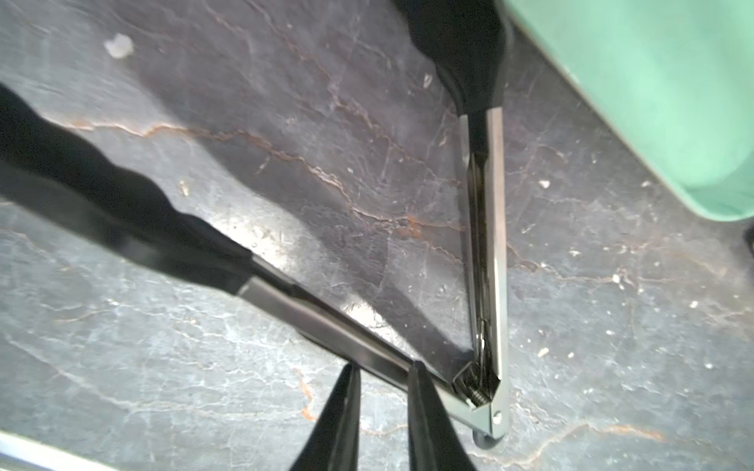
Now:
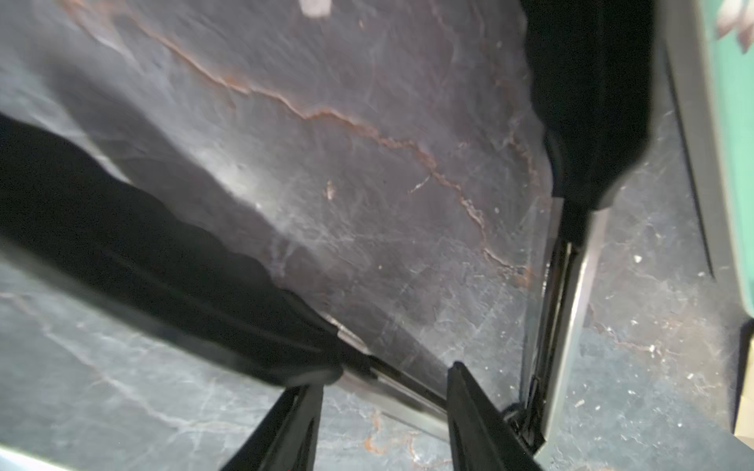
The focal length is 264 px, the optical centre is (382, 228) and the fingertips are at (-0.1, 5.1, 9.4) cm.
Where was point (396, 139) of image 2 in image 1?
[226, 131]
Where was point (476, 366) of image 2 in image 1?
[393, 325]
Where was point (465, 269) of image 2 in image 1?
[340, 232]
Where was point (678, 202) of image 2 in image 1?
[568, 113]
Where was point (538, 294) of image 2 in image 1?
[435, 240]
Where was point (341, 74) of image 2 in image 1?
[159, 93]
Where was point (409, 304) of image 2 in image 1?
[296, 274]
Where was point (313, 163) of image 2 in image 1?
[162, 169]
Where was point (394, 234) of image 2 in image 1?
[255, 213]
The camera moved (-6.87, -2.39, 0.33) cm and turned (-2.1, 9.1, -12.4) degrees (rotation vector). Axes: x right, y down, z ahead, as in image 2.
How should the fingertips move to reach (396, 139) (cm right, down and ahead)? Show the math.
Match in image 1: (226, 131)
Lens distortion: small
Corrected for the turn = (226, 131) rotated by (2.1, -9.1, 12.4) degrees = (190, 68)
Parallax in x = 190 - 396 = -206 px
Pixels from centre = 190 - 382 = -192 px
Depth = (focal length · move right - pixels from centre · move ahead) / parallax = (264 · (-6.87) - (-192) · 0.33) / (-206) = (-1813.68 - (-63.36)) / (-206) = -1750.32 / (-206) = 8.5 cm
Right of the camera ≈ 0.5 cm
Down from the camera ≈ -2.7 cm
From the fingertips = (right, down, depth) - fingertips = (0.5, -2.7, 8.5) - (-0.1, 5.1, 9.4) = (0.6, -7.8, -0.9) cm
Would closing now pinch that exact spot? no
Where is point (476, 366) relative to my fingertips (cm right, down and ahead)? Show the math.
Match in image 1: (393, 325)
Lens distortion: small
Corrected for the turn = (393, 325) rotated by (2.1, -9.1, 12.4) degrees = (331, 311)
Parallax in x = 331 - 476 = -145 px
Pixels from centre = 331 - 382 = -51 px
Depth = (focal length · move right - pixels from centre · move ahead) / parallax = (264 · (-6.87) - (-51) · 0.33) / (-145) = (-1813.68 - (-16.83)) / (-145) = -1796.85 / (-145) = 12.4 cm
Right of the camera ≈ 4.4 cm
Down from the camera ≈ 6.1 cm
From the fingertips = (right, down, depth) - fingertips = (4.4, 6.1, 12.4) - (-0.1, 5.1, 9.4) = (4.5, 1.0, 3.0) cm
Would closing now pinch that exact spot? no
